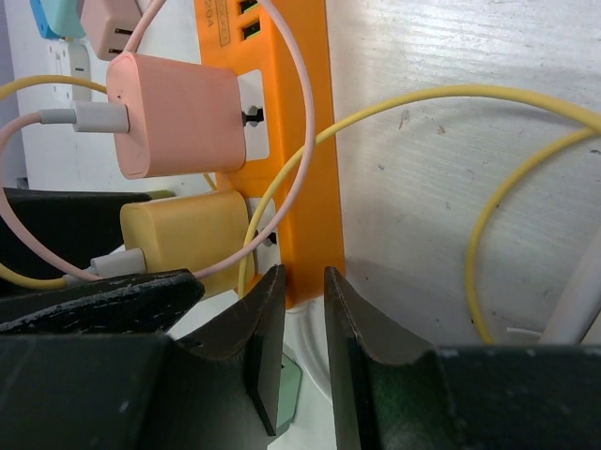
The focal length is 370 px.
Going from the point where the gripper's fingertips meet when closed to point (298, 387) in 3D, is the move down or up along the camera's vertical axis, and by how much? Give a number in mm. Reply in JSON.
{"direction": "down", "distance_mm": 69}

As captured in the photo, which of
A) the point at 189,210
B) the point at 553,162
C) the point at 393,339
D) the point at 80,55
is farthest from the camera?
the point at 80,55

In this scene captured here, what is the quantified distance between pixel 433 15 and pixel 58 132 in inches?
18.23

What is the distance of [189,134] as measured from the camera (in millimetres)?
129

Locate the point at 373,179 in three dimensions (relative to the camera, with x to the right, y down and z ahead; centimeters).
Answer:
(2.6, -2.1, 15.0)

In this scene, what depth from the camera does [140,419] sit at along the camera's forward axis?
0.116 ft

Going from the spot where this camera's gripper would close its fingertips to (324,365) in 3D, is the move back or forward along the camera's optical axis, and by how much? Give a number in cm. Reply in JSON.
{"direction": "forward", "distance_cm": 4.1}

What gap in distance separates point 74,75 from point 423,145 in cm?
33.6

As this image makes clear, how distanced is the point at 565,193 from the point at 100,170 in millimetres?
378

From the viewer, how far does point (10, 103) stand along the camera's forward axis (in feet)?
1.866

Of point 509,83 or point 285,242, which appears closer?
point 509,83

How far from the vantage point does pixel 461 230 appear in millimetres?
129

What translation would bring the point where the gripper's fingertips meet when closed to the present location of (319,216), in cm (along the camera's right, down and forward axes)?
(0.6, -2.4, 0.2)

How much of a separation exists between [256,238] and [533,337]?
10.0cm

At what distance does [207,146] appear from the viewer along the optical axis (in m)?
0.134

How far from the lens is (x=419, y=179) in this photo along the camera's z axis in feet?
0.447

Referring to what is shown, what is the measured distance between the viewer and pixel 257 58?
132 mm

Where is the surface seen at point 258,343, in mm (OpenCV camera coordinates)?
(-12, 27, 88)

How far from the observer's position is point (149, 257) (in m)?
0.135

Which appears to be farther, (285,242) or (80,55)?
(80,55)

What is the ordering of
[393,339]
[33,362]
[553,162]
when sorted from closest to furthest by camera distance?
[33,362]
[393,339]
[553,162]

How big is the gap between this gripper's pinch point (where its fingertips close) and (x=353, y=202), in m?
0.038

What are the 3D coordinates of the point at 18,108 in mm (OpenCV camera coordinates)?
(-457, -194, 575)

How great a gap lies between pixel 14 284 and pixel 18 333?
0.207ft

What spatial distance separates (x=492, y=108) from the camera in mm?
115

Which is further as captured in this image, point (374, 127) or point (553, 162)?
point (374, 127)

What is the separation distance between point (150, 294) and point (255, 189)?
0.058 m
